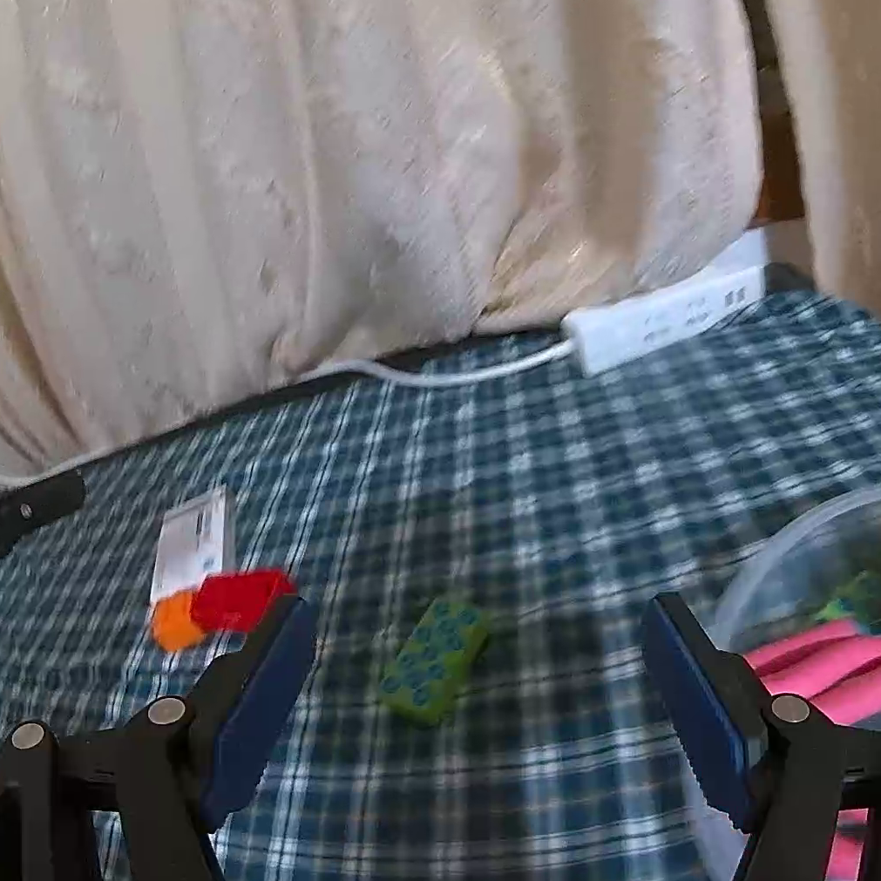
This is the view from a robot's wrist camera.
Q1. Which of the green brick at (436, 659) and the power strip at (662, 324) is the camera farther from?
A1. the power strip

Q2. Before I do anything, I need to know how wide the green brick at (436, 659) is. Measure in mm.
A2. 35 millimeters

